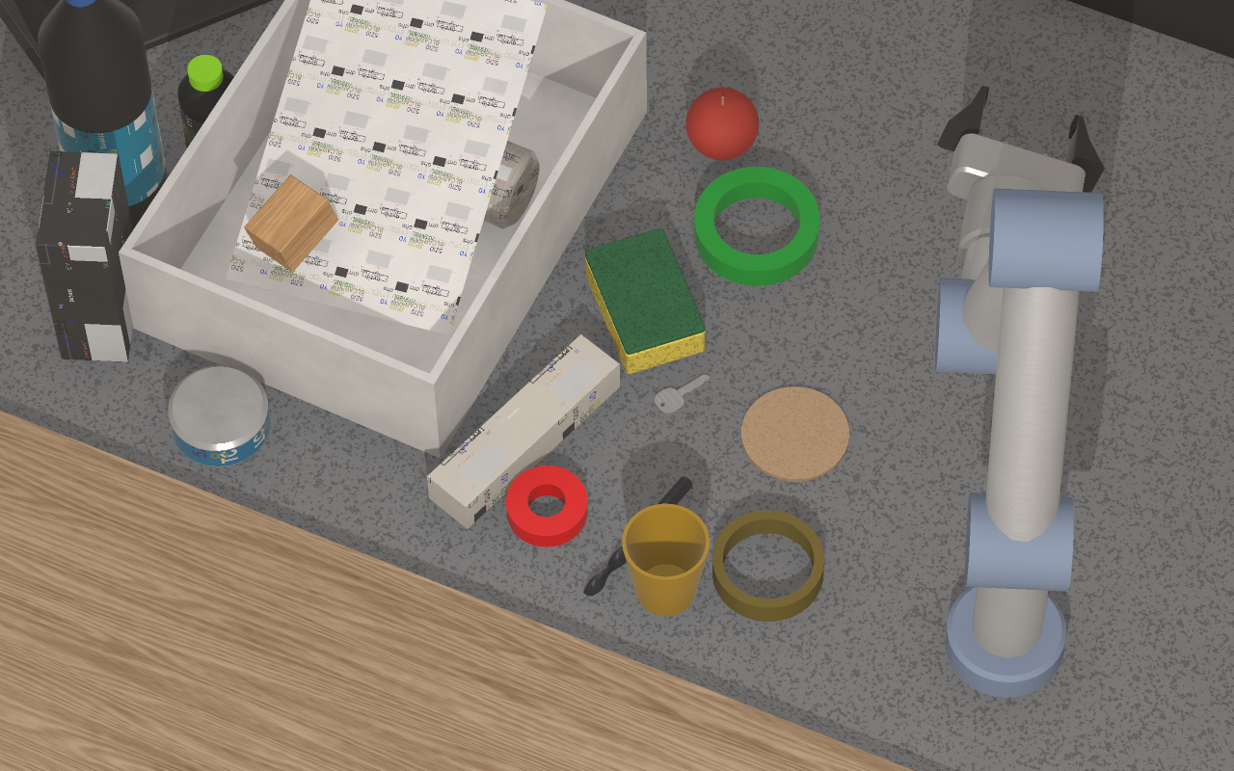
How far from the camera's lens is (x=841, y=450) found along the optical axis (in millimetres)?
3670

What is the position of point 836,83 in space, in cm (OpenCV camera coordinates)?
(19.7, -27.1, 387.5)

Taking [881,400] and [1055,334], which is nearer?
[1055,334]

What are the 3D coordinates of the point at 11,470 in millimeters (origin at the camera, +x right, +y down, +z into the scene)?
(-640, 90, 4566)

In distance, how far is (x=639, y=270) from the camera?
12.229 ft

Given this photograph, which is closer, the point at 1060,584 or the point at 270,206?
the point at 1060,584

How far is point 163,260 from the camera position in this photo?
3728mm

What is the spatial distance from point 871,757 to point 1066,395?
3.691ft

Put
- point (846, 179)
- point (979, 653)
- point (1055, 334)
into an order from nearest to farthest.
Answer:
point (1055, 334)
point (979, 653)
point (846, 179)

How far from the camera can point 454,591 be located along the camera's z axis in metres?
4.484

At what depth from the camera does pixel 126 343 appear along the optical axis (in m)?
3.716

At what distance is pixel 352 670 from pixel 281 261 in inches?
34.08

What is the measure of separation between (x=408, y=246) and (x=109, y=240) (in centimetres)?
25.7

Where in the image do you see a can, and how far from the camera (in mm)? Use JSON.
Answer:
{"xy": [219, 415], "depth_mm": 3658}

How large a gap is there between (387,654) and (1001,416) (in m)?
1.262

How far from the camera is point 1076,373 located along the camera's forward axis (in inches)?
146.17

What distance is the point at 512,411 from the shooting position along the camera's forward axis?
3653 millimetres

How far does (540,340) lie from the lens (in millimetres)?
3736
